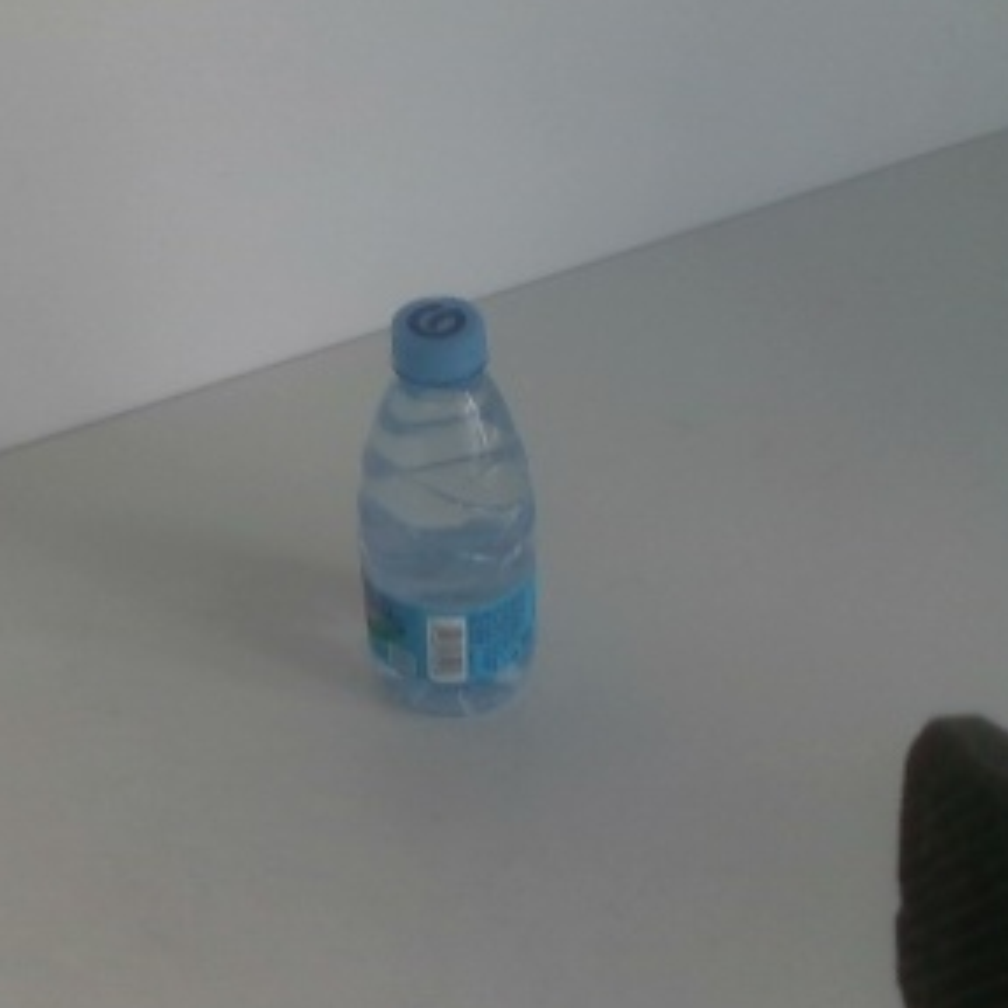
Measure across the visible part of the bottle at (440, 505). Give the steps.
True size ≈ 6.1 cm
Opposite edges: (358, 505), (533, 505)
Size in pixels = 533 - 358 = 175 px
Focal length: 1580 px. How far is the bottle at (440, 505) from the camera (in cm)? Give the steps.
Depth = focal length × true size / size in pixels = 1580 × 6.1 / 175 = 55.1 cm
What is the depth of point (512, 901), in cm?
53.8
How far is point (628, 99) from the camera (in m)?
0.79
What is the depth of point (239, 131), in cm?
69.9
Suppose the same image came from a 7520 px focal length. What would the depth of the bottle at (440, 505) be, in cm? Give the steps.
Depth = focal length × true size / size in pixels = 7520 × 6.1 / 175 = 262.1 cm
